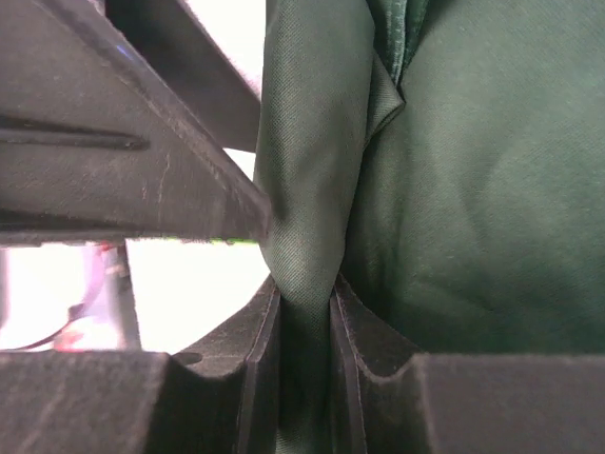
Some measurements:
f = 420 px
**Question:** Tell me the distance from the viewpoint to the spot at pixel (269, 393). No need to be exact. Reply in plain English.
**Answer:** The depth is 77 mm.

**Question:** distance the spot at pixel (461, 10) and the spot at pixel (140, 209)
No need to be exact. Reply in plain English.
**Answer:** It comes to 92 mm.

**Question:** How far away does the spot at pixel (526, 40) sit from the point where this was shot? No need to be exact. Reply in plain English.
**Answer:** 92 mm from the camera.

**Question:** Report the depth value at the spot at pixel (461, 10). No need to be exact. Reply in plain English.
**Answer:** Approximately 103 mm.

